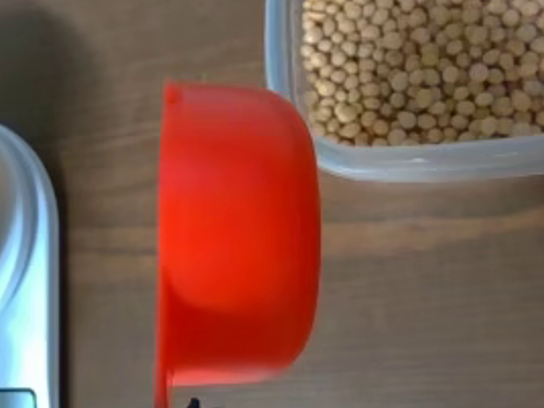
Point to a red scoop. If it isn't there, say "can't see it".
(x=236, y=232)
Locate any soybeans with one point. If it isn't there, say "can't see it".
(x=508, y=27)
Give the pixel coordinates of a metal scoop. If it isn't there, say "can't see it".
can't see it
